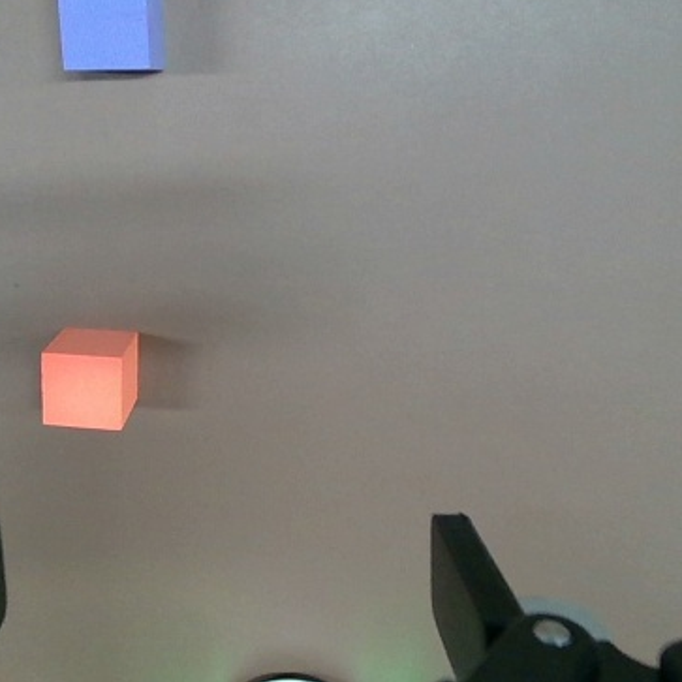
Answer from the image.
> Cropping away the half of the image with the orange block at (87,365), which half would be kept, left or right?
Right.
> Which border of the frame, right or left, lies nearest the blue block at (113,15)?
Left.
